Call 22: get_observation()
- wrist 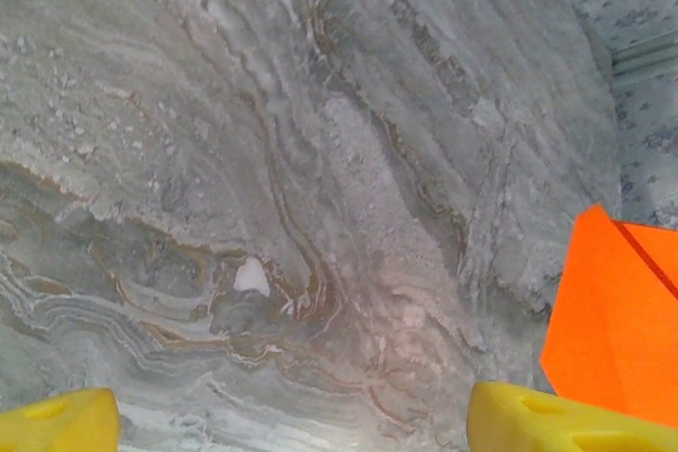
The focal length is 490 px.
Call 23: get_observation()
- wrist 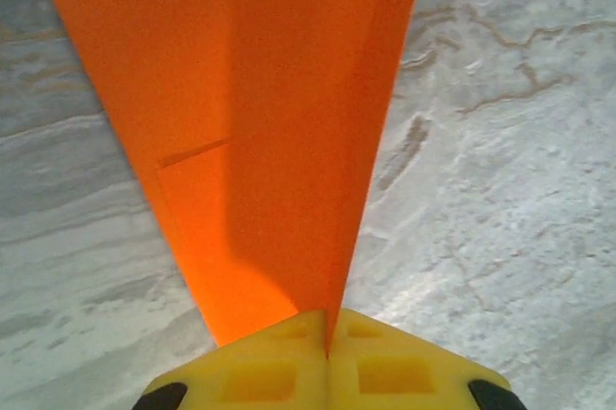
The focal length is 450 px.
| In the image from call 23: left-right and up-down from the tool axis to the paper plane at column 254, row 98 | 0.016 m left and 0.040 m up |
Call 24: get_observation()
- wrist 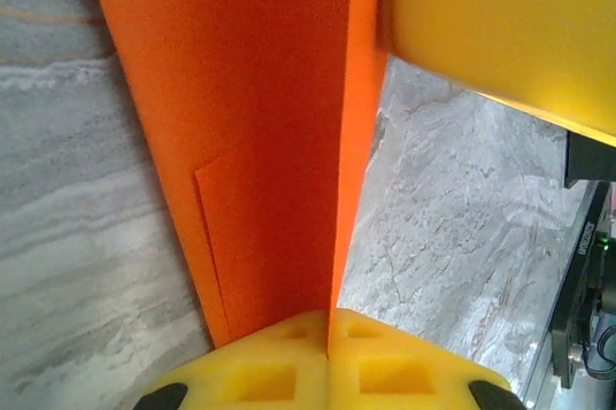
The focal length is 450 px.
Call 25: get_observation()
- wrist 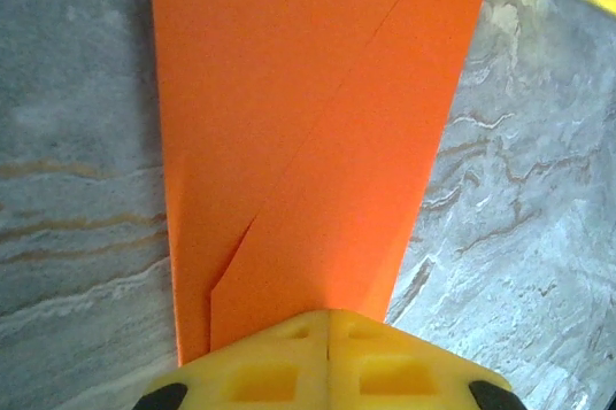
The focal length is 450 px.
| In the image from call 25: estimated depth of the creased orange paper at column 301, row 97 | 0.074 m |
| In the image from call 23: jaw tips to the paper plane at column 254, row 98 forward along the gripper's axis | 0.033 m |
